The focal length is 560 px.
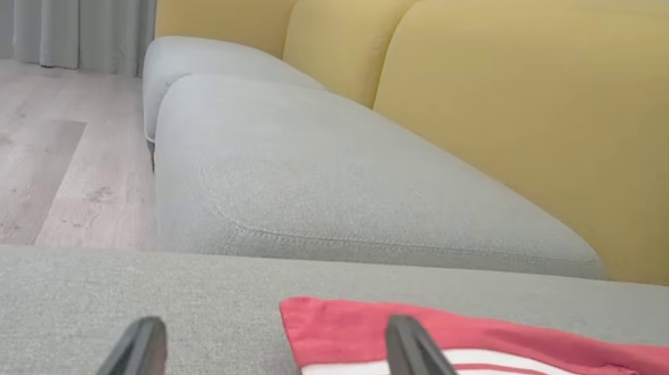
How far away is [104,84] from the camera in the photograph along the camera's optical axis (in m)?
2.990

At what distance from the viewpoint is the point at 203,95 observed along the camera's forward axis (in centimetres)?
118.9

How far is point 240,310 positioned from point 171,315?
0.138 ft

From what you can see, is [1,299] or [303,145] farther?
[303,145]

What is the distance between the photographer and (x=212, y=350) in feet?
0.900

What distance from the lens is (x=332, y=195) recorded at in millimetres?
680

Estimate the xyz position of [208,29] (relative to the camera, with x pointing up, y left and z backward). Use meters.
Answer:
(0.726, 0.587, -2.693)

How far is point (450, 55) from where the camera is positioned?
1355 mm

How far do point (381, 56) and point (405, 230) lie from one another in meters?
1.156

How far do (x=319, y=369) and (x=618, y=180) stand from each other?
0.727 meters

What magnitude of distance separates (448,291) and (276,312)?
155 millimetres

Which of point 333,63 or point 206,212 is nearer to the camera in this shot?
point 206,212

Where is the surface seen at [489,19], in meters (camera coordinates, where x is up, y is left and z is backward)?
(0.335, -0.311, -1.252)

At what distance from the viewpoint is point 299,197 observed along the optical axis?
0.664 meters

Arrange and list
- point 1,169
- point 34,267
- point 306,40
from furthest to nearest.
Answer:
1. point 306,40
2. point 1,169
3. point 34,267

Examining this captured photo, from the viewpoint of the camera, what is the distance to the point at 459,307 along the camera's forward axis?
394 mm

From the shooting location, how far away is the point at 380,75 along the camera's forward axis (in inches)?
69.25

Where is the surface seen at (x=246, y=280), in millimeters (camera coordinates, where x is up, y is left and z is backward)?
(-64, 60, -374)

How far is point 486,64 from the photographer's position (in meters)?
1.207

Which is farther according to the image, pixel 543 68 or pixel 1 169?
pixel 1 169

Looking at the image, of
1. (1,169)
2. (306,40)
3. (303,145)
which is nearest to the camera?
(303,145)

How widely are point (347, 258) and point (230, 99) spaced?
609 mm

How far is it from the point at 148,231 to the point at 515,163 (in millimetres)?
817
